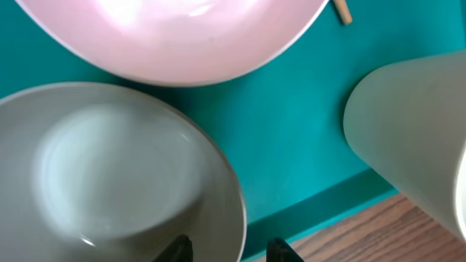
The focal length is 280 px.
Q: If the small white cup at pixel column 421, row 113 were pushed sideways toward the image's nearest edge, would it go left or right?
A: right
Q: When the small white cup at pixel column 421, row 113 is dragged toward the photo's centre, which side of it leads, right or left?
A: left
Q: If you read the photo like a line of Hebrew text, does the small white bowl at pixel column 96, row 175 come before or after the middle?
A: after
